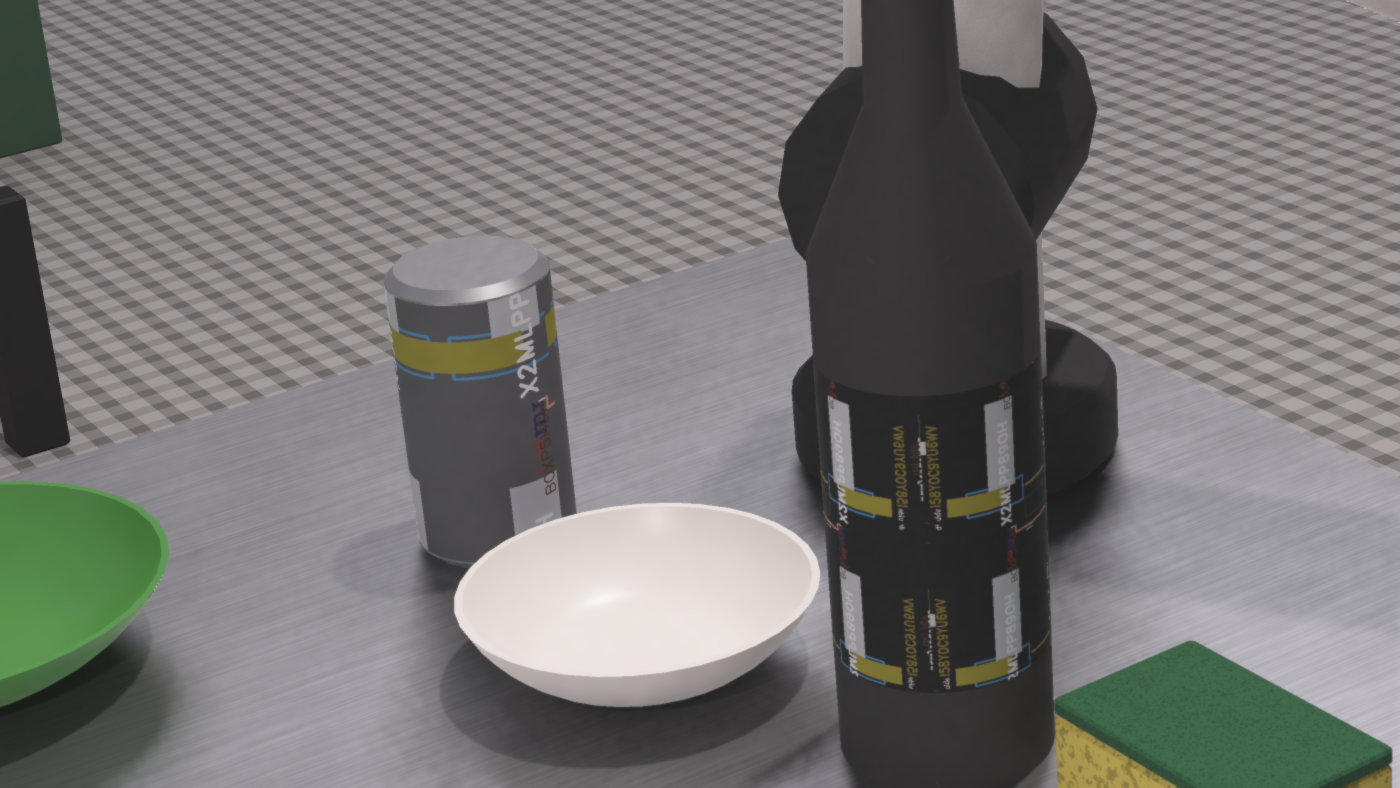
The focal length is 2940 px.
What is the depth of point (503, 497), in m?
1.174
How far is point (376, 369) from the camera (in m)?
1.389
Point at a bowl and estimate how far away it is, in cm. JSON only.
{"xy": [638, 601], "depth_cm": 114.3}
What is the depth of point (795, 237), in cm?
118.2
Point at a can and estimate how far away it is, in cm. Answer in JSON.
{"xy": [479, 393], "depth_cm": 115.5}
